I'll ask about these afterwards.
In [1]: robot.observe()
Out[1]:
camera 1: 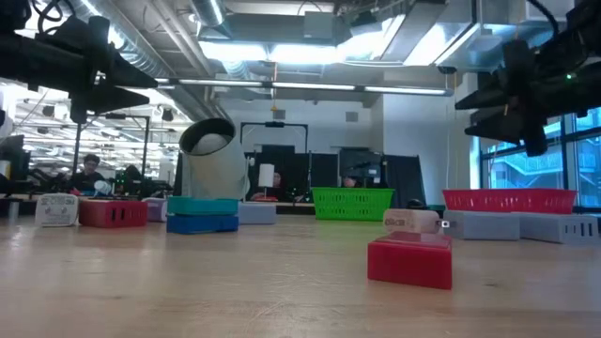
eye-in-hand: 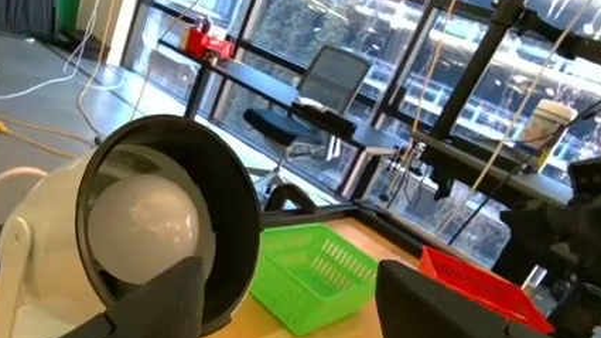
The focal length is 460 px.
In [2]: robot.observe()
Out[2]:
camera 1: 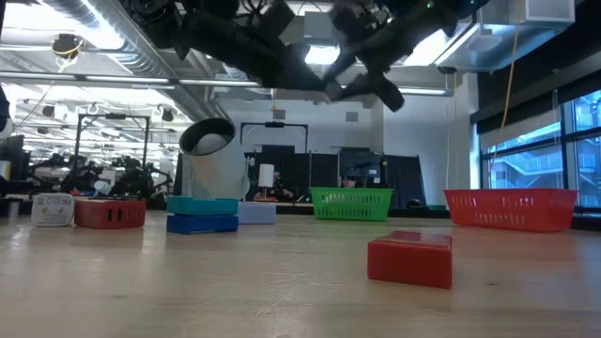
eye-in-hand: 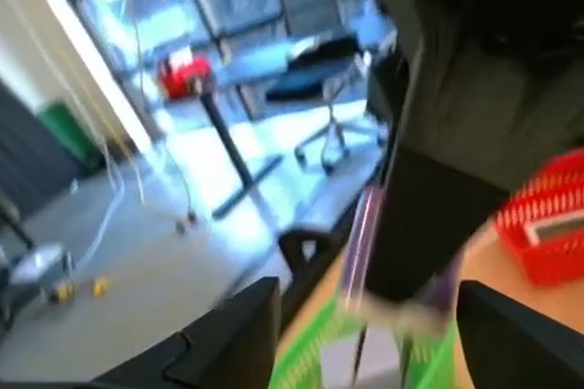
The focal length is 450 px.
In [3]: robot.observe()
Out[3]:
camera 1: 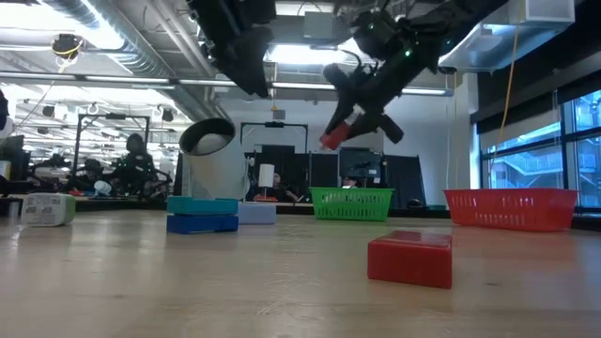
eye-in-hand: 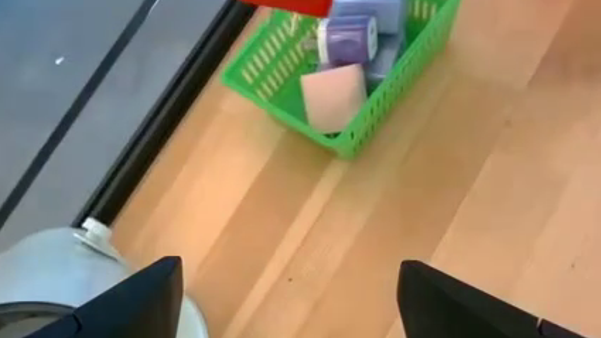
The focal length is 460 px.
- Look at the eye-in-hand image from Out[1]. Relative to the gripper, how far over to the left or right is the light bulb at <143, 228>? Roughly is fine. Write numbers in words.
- Left by six centimetres
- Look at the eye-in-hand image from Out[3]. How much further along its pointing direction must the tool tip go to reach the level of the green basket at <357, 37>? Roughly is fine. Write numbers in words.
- Twenty-three centimetres
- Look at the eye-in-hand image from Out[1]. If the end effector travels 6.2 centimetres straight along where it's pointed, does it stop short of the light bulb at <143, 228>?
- Yes
